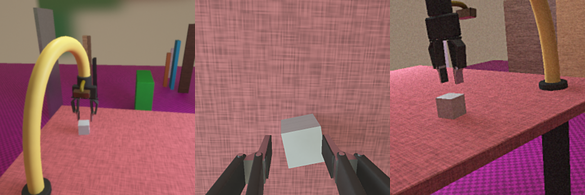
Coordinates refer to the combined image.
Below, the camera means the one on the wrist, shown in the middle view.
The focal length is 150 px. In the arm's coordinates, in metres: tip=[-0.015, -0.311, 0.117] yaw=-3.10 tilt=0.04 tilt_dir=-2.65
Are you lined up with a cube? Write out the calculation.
Cube: at (302, 140)
Spot straight below the gripper: (294, 132)
Offset right in the picture ≈ 0.010 m
Offset up in the picture ≈ -0.011 m
Picture right, in the arm's axes = (cos(yaw), sin(yaw)) = (cos(-3.10), sin(-3.10)) = (-0.999, -0.042)
Picture up, in the arm's axes = (-sin(yaw), cos(yaw)) = (0.042, -0.999)
Move = offset right * picture right + offset up * picture up = 0.010 * (-0.999, -0.042) + (-0.011) * (0.042, -0.999) = (-0.010, 0.011) m
New position = tip + move = (-0.015, -0.311) + (-0.010, 0.011) = (-0.025, -0.300) m
Length of the move = sqrt((-0.010)^2 + 0.011^2) = 0.015 m
Lined up (within 0.02 m)? 0.015 < 0.02, so yes
